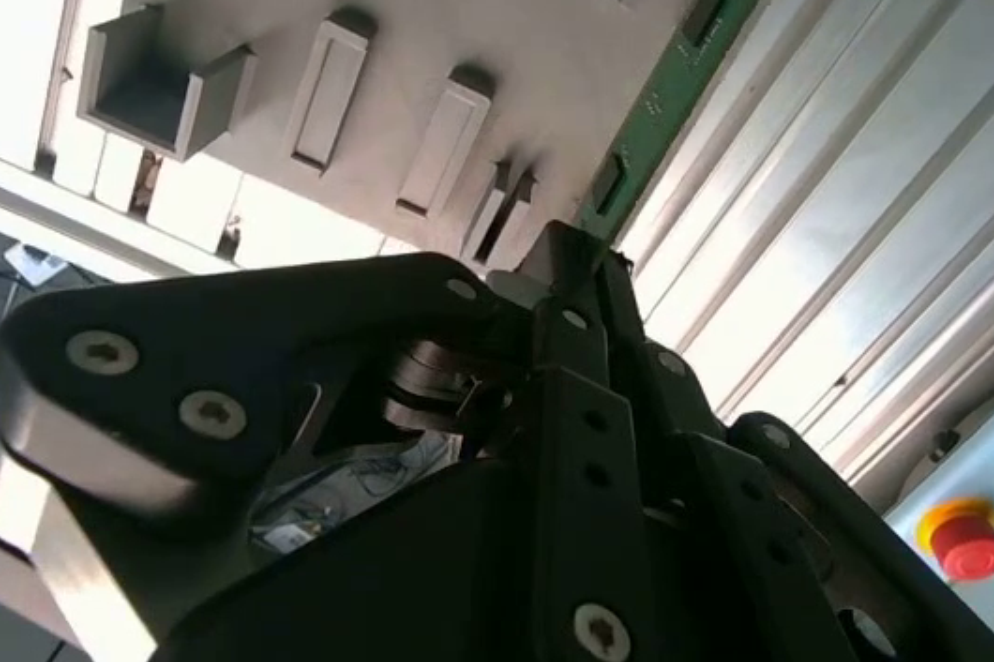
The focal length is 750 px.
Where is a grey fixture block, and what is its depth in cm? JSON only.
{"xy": [149, 100], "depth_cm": 26.4}
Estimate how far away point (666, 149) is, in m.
0.160
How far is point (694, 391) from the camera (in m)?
0.128
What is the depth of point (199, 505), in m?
0.070
